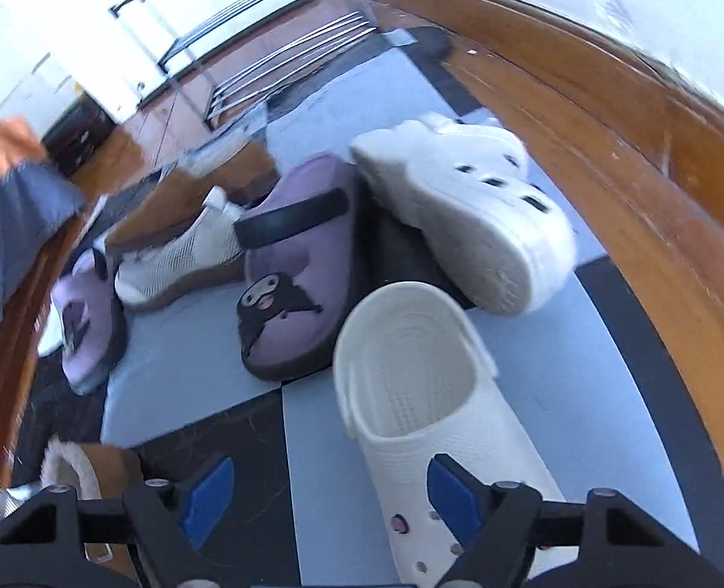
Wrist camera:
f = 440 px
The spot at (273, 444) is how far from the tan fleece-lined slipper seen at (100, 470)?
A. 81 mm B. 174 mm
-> B
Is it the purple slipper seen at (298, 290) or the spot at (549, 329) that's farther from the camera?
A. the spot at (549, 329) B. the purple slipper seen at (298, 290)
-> B
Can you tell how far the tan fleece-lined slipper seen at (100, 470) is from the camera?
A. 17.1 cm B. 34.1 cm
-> B
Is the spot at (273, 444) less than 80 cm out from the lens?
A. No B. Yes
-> B
